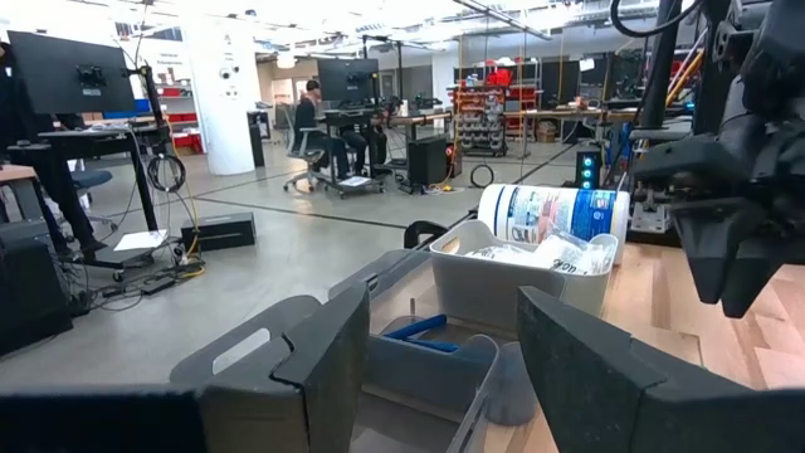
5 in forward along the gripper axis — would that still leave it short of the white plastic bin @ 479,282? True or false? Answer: True.
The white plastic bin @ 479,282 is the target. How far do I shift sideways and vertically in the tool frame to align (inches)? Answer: 2.2 in right, 4.5 in down.
